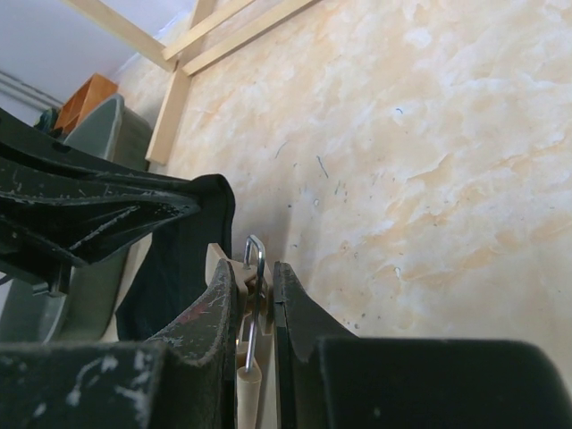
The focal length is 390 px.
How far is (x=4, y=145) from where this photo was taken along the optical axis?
17.9 centimetres

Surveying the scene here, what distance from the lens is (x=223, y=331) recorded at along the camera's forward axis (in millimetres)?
81

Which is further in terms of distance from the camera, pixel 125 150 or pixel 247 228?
pixel 125 150

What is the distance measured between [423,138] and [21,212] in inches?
8.93

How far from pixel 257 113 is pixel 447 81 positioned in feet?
0.609

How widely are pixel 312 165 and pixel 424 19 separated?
12.7 centimetres

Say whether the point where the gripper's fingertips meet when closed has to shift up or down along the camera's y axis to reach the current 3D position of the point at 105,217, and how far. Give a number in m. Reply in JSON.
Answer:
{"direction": "up", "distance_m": 0.020}

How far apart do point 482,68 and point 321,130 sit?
0.117 m

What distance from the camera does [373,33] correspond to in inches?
11.85

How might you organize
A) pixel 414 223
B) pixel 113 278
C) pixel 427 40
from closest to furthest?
1. pixel 414 223
2. pixel 427 40
3. pixel 113 278

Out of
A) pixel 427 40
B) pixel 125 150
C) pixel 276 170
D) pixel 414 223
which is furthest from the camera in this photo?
pixel 125 150

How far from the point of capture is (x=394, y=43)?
0.282 meters

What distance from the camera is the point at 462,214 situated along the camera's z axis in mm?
206

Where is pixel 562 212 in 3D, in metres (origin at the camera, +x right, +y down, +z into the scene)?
(0.124, -0.001, 0.175)

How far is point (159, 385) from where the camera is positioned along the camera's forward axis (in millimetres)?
31

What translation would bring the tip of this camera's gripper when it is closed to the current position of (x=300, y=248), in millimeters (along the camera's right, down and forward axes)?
(19, 2, 128)

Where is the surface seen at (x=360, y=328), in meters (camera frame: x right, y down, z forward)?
(0.043, 0.066, 0.223)

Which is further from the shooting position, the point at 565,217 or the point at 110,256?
the point at 110,256

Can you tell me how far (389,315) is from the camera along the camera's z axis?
0.214 metres

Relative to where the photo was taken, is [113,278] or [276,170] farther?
[113,278]

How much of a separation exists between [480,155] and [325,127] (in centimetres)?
12.3

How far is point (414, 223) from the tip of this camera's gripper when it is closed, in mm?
111

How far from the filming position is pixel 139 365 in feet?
0.106

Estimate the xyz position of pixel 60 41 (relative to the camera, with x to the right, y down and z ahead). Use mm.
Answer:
(-426, -326, 711)

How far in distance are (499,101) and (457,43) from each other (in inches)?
2.23

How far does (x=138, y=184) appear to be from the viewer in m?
0.217

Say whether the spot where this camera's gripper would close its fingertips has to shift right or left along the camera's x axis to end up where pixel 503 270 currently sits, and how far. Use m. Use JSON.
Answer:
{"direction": "right", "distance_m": 0.111}
